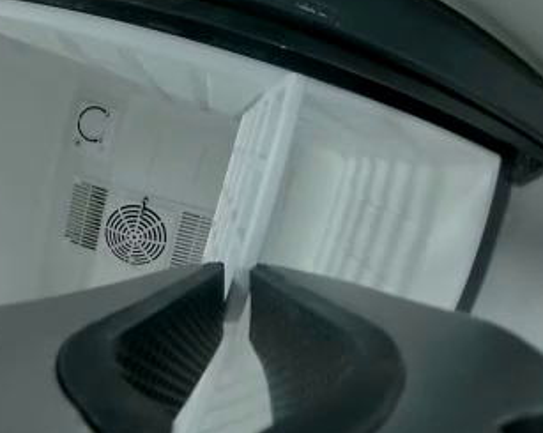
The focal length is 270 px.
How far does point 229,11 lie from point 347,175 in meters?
0.25

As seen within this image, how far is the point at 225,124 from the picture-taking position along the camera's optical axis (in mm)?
317

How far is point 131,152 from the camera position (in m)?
0.30

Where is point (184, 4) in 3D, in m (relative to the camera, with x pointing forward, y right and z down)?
(0.067, -0.028, -0.070)

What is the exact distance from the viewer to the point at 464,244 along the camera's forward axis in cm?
19.2

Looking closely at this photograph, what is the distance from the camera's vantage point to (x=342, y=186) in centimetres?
30.5

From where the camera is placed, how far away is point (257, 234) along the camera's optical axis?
0.12m

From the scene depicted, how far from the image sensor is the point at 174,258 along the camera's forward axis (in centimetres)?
35.4

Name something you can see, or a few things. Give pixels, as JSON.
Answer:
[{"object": "shelf", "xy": [260, 179]}]

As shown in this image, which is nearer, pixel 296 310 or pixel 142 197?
pixel 296 310

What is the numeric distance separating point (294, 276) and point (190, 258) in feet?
0.92

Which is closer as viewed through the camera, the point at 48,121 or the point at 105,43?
the point at 105,43

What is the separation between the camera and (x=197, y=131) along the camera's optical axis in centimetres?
31.2

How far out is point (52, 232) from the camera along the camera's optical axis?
0.31m

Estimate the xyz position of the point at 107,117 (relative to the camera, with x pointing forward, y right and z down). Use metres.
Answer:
(0.279, -0.207, -0.116)

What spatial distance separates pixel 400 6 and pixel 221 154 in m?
0.28

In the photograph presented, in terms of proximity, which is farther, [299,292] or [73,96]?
[73,96]

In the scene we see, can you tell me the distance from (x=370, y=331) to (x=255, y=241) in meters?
0.06
